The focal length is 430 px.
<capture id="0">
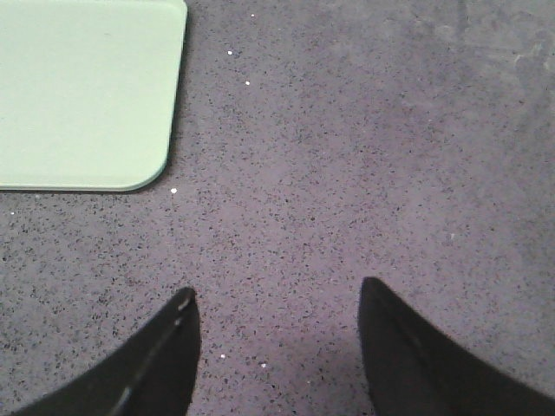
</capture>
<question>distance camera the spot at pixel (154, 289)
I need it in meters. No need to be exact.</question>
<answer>0.31 metres</answer>
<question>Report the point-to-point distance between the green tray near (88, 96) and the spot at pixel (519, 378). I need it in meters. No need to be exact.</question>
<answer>0.42 metres</answer>
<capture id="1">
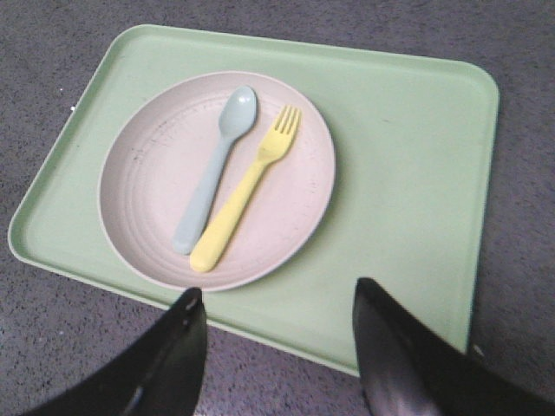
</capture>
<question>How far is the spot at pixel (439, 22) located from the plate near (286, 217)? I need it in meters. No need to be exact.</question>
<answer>0.24 metres</answer>
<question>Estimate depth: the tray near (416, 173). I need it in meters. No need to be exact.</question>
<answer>0.34 metres</answer>
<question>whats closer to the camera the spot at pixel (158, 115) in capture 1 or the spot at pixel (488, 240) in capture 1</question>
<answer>The spot at pixel (488, 240) in capture 1</answer>
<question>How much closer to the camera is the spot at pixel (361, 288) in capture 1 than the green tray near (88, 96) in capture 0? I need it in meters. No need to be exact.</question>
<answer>0.29 metres</answer>
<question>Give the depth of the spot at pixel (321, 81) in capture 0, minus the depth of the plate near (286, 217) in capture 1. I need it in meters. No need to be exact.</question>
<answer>0.09 metres</answer>
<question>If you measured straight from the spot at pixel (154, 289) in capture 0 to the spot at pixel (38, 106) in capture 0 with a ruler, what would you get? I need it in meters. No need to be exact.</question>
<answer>0.22 metres</answer>
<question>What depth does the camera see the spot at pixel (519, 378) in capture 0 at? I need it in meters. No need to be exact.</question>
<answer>0.29 metres</answer>
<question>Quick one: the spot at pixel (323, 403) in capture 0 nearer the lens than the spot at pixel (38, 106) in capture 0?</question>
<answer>Yes</answer>
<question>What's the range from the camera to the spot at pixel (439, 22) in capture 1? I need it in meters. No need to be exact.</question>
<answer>0.41 metres</answer>
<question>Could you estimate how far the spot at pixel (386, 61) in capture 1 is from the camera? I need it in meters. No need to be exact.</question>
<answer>0.39 metres</answer>
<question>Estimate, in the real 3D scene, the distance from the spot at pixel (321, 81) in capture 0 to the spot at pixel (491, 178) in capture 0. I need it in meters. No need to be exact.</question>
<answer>0.19 metres</answer>
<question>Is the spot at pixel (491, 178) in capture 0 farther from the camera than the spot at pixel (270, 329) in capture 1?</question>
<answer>Yes</answer>
